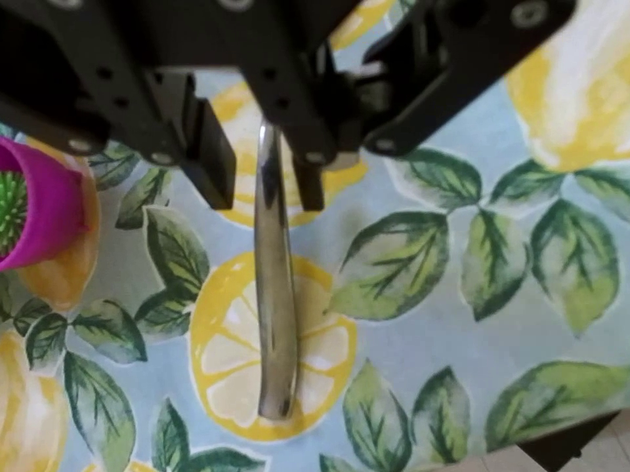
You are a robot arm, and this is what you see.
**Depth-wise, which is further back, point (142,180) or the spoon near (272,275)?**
Looks like point (142,180).

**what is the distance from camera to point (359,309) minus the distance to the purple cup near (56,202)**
I'd say -3.9 cm.

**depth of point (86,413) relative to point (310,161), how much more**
Just about 10.7 cm.

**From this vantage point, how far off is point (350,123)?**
I'd estimate 12.0 cm.

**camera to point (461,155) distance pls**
16.5 cm or so.

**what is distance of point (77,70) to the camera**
About 9.1 cm.

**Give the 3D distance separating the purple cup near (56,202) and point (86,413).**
It comes to 10.1 cm.

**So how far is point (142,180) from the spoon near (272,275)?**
Straight line: 8.5 cm.

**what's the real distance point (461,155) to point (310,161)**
About 6.4 cm, straight-line.

